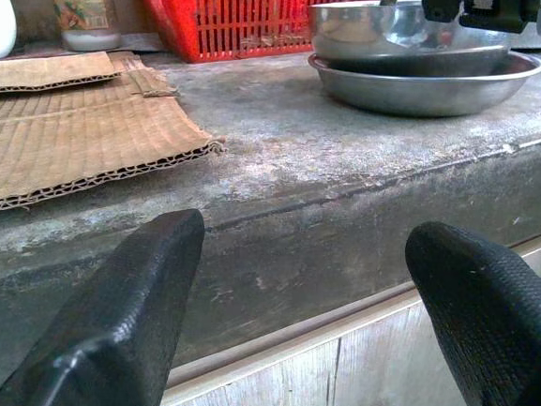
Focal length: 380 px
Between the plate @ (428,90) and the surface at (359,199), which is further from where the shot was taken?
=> the plate @ (428,90)
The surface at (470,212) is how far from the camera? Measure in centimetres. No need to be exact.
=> 21 centimetres
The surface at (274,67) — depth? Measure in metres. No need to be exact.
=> 0.41 metres
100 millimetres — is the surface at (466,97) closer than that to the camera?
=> no
